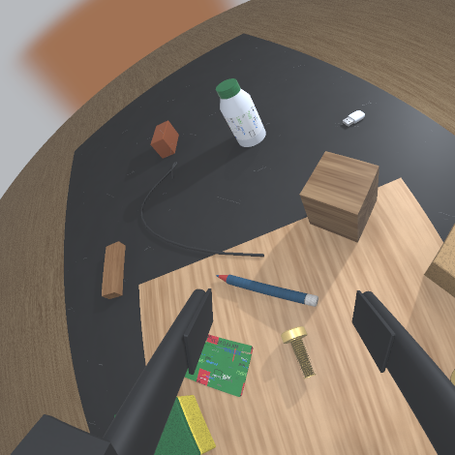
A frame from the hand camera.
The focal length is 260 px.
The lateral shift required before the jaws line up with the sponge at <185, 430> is 0.08 m to the left.
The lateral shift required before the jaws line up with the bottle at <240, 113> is 0.04 m to the left.
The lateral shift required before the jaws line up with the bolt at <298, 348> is 0.02 m to the right.
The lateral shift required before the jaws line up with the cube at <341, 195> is 0.06 m to the right.
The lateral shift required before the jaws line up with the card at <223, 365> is 0.05 m to the left.
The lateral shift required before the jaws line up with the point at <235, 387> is 0.04 m to the left.
